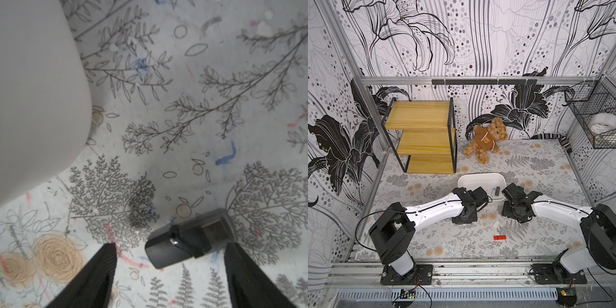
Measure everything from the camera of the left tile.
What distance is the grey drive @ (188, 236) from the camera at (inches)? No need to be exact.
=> 4 inches
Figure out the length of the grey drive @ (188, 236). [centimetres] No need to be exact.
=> 5 centimetres
